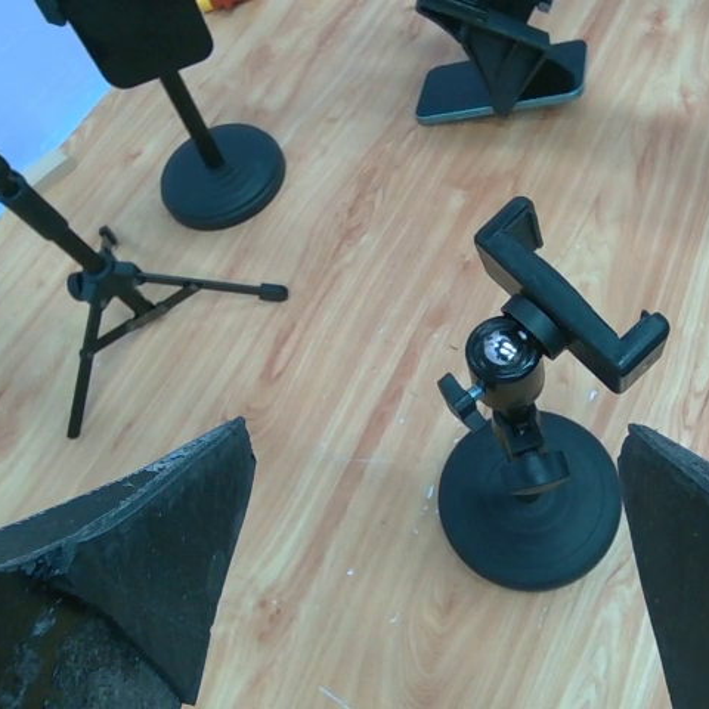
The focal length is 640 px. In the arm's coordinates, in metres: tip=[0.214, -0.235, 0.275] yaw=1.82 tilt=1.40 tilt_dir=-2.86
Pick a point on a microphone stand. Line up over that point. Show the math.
Microphone stand: pixel (110, 279)
Spot straight below the gripper: (518, 602)
Offset right in the image ~ -0.269 m
Offset up in the image ~ 0.206 m
Image right, in the arm's axes = (cos(yaw), sin(yaw)) = (cos(1.82), sin(1.82)) = (-0.247, 0.969)
Image up, in the arm's axes = (-sin(yaw), cos(yaw)) = (-0.969, -0.247)
Move = offset right * image right + offset up * image up = -0.269 * (-0.247, 0.969) + 0.206 * (-0.969, -0.247) = (-0.133, -0.312) m
New position = tip + move = (0.214, -0.235) + (-0.133, -0.312) = (0.081, -0.547) m
Length of the move = sqrt((-0.133)**2 + (-0.312)**2) = 0.339 m
Lined up before the move (within 0.02 m)? 0.339 >= 0.02, so no
